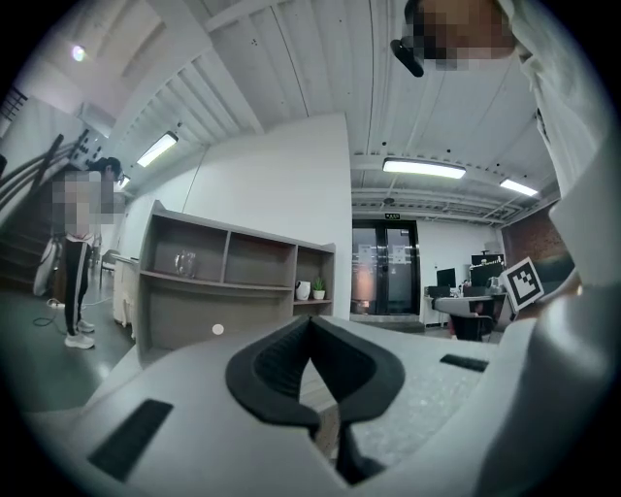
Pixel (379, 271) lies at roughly 11.1ft from the camera.
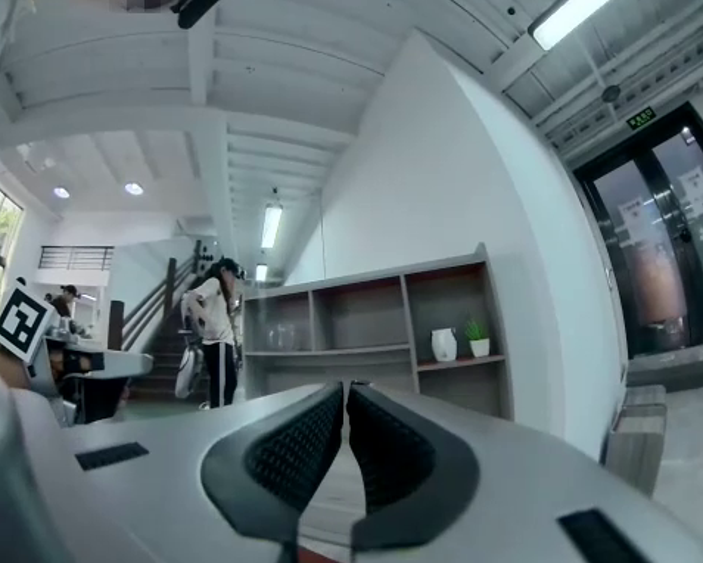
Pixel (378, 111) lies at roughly 4.5ft from the camera.
